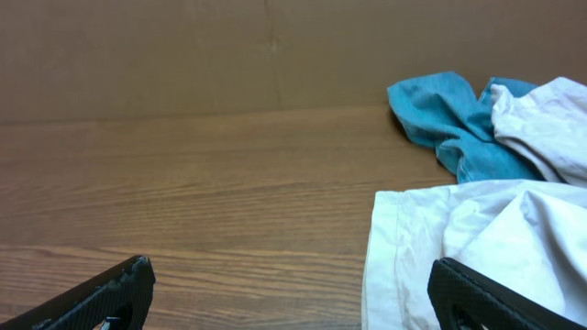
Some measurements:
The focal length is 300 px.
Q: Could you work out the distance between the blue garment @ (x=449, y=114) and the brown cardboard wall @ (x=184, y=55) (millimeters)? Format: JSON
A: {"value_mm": 489}
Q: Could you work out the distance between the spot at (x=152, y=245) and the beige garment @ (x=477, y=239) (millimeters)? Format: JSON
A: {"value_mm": 324}
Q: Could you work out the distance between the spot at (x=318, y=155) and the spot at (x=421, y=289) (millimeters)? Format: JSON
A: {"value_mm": 256}
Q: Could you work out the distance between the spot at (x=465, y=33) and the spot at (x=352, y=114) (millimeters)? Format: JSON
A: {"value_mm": 235}
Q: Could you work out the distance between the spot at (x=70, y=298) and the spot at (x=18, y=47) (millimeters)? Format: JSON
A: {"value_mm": 801}
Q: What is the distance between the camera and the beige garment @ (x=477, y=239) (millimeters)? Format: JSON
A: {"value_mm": 217}
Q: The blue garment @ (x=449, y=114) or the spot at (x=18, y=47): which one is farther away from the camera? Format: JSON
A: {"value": "spot at (x=18, y=47)"}
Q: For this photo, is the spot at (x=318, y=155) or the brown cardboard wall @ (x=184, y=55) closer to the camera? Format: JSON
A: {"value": "spot at (x=318, y=155)"}
